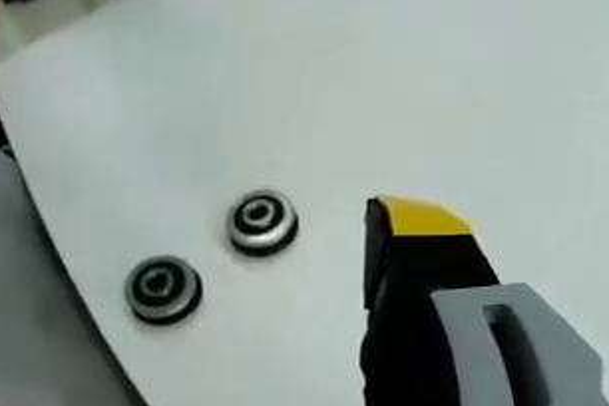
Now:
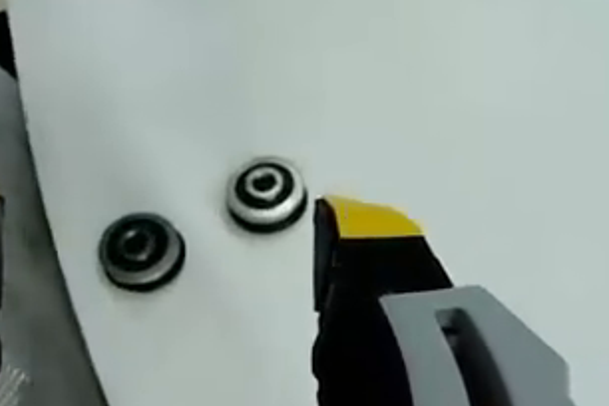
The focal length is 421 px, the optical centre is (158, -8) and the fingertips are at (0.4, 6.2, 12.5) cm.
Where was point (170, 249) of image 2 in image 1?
[187, 283]
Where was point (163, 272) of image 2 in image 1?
[185, 304]
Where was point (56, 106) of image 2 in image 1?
[56, 175]
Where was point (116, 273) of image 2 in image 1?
[144, 311]
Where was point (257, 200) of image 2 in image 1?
[254, 228]
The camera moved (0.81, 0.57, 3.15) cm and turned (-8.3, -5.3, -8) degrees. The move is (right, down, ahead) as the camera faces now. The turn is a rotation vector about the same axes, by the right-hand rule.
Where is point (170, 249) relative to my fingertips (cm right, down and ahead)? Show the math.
Match in image 1: (187, 283)
Lens distortion: too large to triangulate
Depth ≈ 17.5 cm
Right of the camera ≈ 0.6 cm
Down from the camera ≈ 12.4 cm
From the fingertips = (right, down, depth) − fingertips = (0.6, 12.4, 17.5) − (0.4, 6.2, 12.5) = (0.2, 6.2, 5.0) cm
If I closed now, would that point be between the fingertips? no
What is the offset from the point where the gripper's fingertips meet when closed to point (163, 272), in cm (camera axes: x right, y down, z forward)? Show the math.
Match in image 1: (185, 304)
Lens distortion: too large to triangulate
Depth ≈ 16.5 cm
Right of the camera ≈ 0.2 cm
Down from the camera ≈ 13.1 cm
From the fingertips = (right, down, depth) − fingertips = (0.2, 13.1, 16.5) − (0.4, 6.2, 12.5) = (-0.2, 6.9, 4.0) cm
If I closed now, would that point be between the fingertips? no
